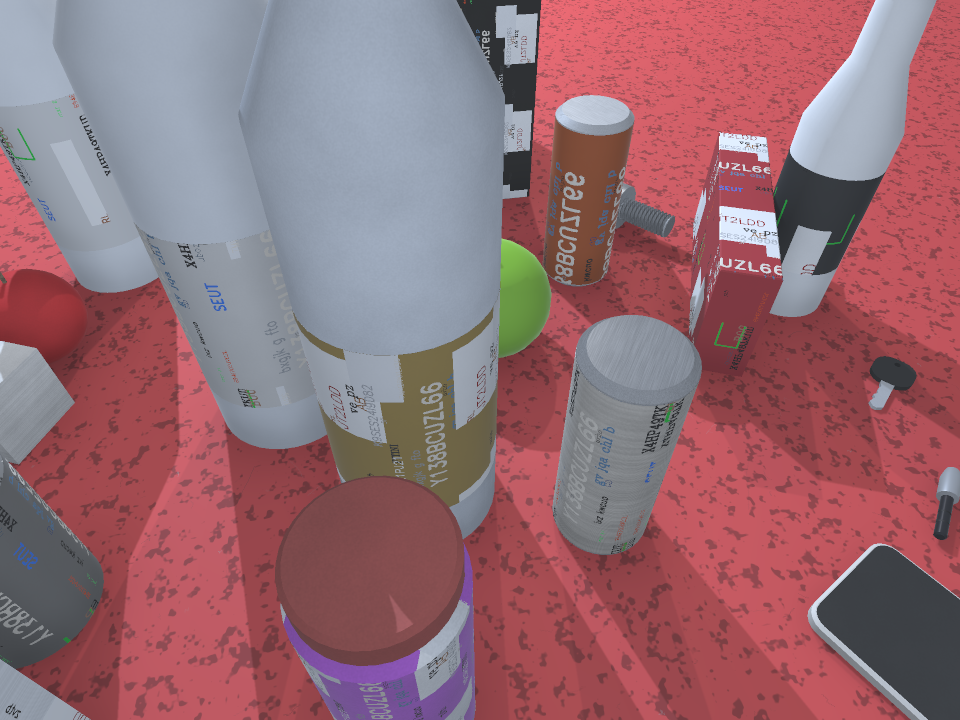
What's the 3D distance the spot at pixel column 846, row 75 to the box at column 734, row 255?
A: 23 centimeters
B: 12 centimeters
B: 12 centimeters
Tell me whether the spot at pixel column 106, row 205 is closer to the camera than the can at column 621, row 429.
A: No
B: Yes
A: No
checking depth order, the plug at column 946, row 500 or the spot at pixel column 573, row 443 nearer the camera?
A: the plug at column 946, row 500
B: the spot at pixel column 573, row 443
B: the spot at pixel column 573, row 443
